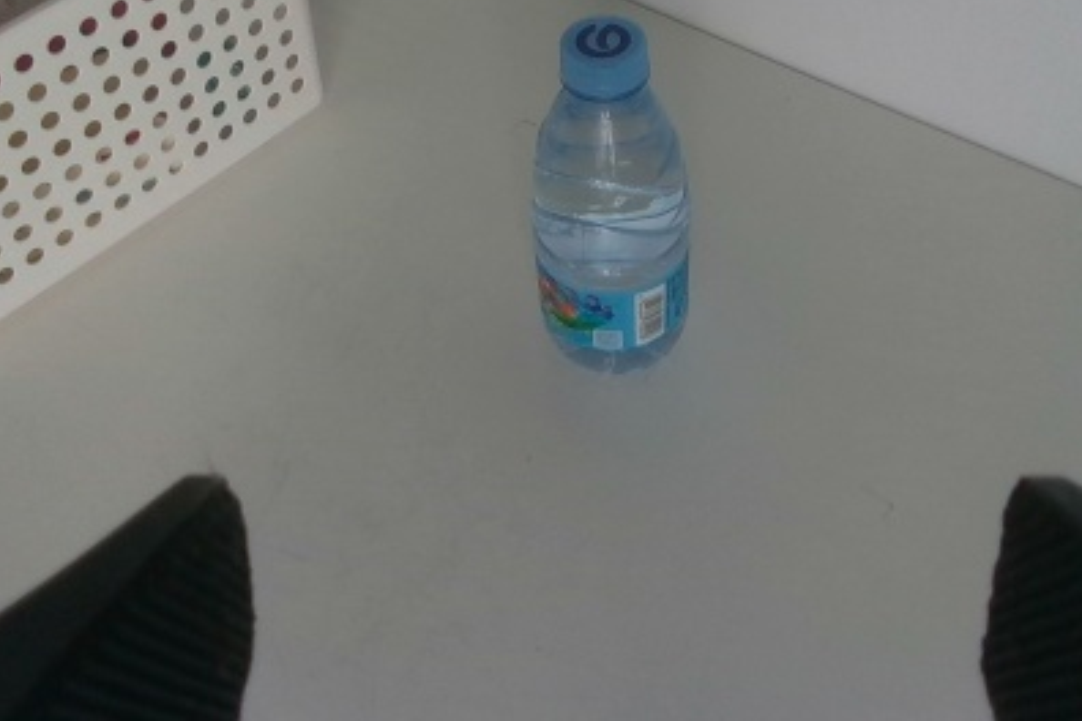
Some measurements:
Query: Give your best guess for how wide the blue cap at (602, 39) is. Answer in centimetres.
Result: Something like 3.1 cm.
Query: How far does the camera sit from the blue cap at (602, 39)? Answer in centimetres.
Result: About 44.7 cm.
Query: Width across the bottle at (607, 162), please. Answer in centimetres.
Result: Close to 6.0 cm.
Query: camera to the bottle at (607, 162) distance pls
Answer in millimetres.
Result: It's 461 mm away.
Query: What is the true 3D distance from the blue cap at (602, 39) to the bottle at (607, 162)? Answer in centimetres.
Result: 4.6 cm or so.
